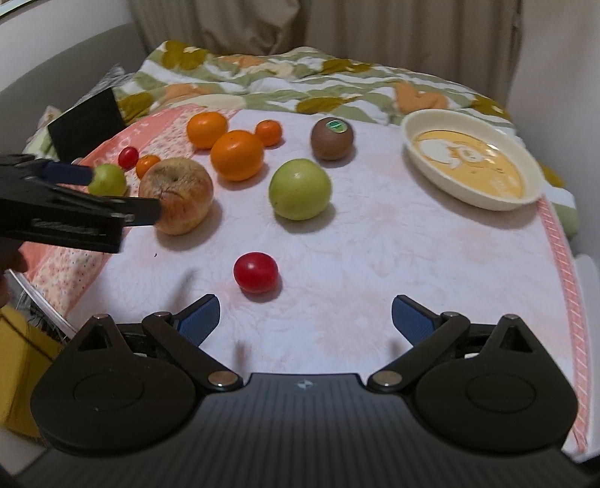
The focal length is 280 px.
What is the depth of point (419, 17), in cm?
97.6
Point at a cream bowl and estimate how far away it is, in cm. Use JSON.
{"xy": [432, 119], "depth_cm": 34.6}
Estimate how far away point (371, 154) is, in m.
0.324
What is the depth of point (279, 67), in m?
1.041
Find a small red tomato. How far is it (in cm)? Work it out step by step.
Location: (255, 270)
Edge pixels: (233, 272), (278, 272)
Size in the image = 278 − 233 = 45 px
True size ≈ 3.3 cm
Depth = focal length × true size / size in the image = 280 × 3.3 / 45 = 20.5 cm
